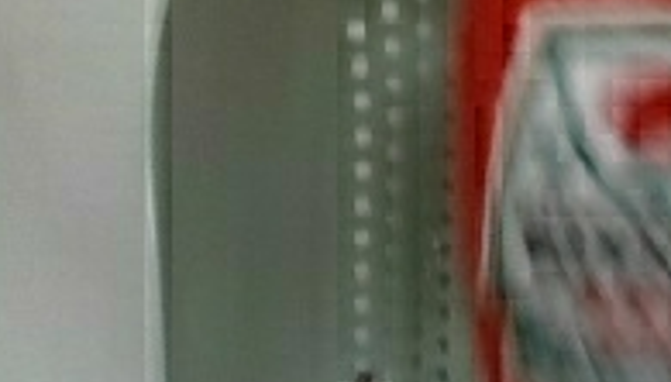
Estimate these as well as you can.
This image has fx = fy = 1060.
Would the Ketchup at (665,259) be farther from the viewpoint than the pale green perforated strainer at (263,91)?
no
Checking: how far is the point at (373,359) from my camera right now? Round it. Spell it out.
twenty-three centimetres
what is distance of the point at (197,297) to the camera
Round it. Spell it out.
twenty-three centimetres
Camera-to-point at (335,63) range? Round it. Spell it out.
twenty-two centimetres
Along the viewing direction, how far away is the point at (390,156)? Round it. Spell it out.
twenty-two centimetres
